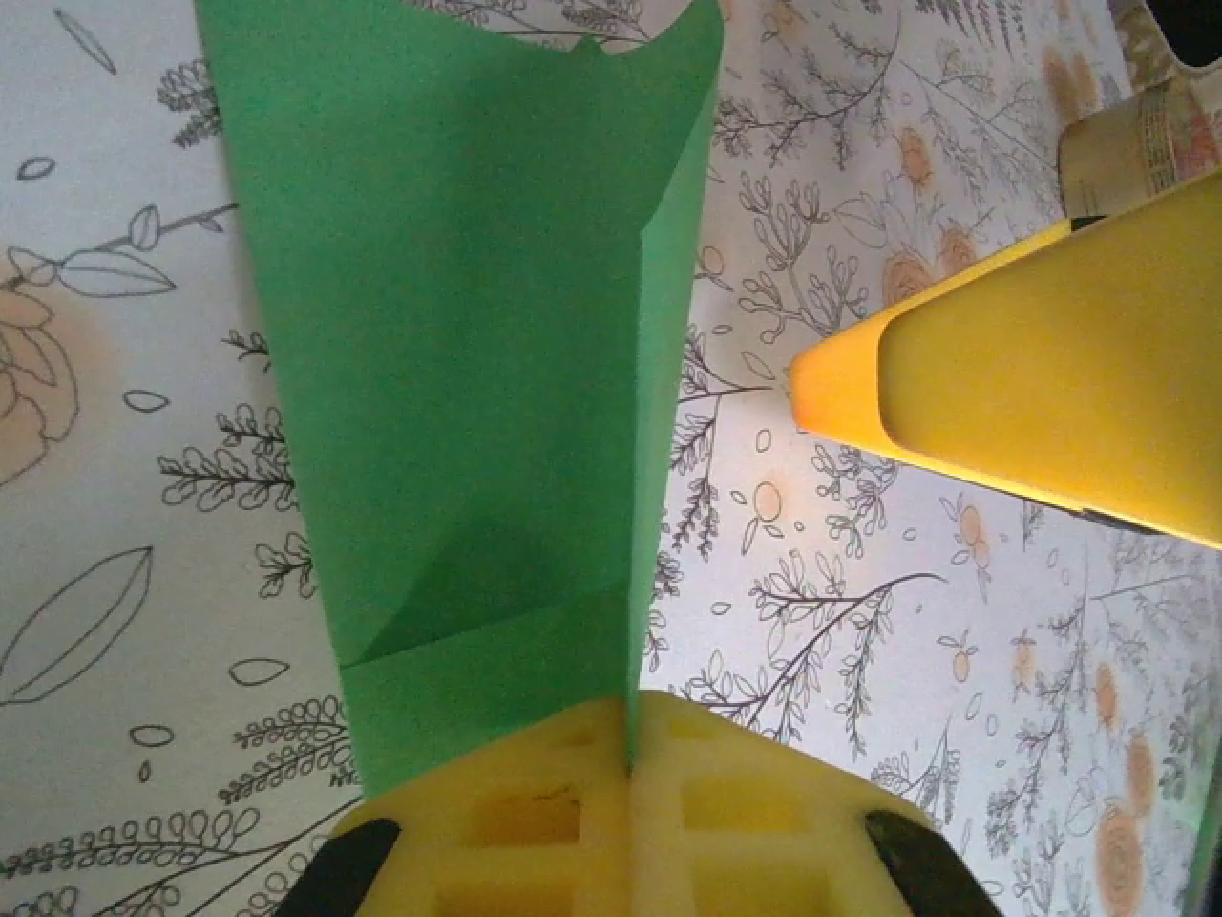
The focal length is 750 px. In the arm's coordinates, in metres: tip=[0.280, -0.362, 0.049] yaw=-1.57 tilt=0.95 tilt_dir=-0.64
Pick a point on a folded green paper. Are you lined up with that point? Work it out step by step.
Folded green paper: at (459, 344)
Where the gripper would land if lowered vertically: (529, 721)
Gap right in the image ≈ -0.015 m
Gap up in the image ≈ 0.056 m
Image right, in the arm's axes = (cos(yaw), sin(yaw)) = (cos(-1.57), sin(-1.57)) = (0.001, -1.000)
Image up, in the arm's axes = (-sin(yaw), cos(yaw)) = (1.000, 0.001)
Move = gap right * image right + gap up * image up = -0.015 * (0.001, -1.000) + 0.056 * (1.000, 0.001) = (0.056, 0.015) m
Goal = tip + move = (0.280, -0.362) + (0.056, 0.015) = (0.336, -0.347) m
Distance to move = sqrt(0.056^2 + 0.015^2) = 0.058 m
Lined up (within 0.02 m)? 0.058 >= 0.02, so no
